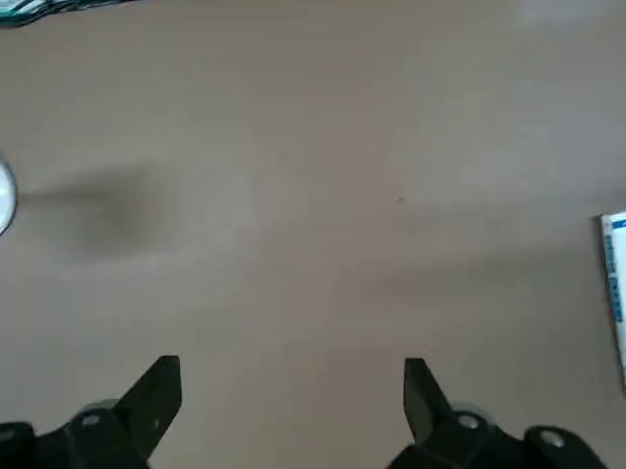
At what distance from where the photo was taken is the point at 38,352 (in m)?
0.516

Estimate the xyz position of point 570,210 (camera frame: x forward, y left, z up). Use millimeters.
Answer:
(471, -321, 37)

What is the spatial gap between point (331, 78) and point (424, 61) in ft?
0.389

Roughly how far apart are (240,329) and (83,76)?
1.276ft

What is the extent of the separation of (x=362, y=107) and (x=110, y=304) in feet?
1.381

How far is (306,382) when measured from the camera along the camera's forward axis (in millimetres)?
501

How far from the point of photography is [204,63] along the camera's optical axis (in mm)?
482

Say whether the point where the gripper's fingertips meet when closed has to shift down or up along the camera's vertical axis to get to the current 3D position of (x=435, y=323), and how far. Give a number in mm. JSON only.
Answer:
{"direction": "down", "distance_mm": 58}

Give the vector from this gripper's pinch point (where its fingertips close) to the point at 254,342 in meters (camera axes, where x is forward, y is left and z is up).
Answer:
(0.345, 0.071, -0.085)

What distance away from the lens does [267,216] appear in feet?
1.608

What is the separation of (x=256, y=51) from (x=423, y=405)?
0.478 metres

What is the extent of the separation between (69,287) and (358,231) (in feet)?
1.295

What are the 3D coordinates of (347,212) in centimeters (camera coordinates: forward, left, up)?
(48.5, -4.2, 3.5)

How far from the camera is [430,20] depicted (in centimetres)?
46.6

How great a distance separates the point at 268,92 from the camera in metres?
0.480

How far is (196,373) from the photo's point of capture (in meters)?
0.507

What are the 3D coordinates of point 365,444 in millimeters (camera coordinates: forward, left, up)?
(503, -67, -273)

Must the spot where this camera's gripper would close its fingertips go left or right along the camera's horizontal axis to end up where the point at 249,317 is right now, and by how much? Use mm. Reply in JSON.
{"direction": "left", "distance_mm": 77}

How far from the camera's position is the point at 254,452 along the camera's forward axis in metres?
0.510

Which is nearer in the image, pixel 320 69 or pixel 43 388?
pixel 320 69

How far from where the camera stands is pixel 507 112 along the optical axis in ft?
1.537

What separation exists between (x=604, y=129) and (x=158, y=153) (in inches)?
22.14

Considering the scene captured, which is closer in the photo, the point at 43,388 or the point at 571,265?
the point at 571,265

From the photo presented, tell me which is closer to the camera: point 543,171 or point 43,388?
point 543,171

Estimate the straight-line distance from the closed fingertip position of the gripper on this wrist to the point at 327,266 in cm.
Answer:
33.6
